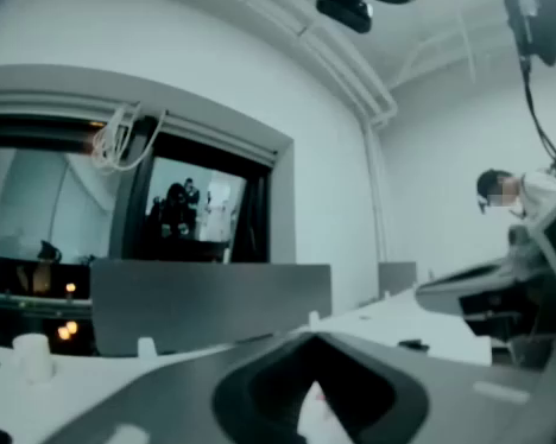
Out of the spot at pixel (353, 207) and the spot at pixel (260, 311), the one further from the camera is the spot at pixel (353, 207).
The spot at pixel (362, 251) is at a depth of 1.31 metres.
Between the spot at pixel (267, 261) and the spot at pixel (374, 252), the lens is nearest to the spot at pixel (267, 261).
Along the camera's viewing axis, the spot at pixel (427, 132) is 1.48 metres out.
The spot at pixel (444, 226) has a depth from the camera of 1.23 metres.
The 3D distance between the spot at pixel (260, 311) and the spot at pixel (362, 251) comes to 1.08 metres.
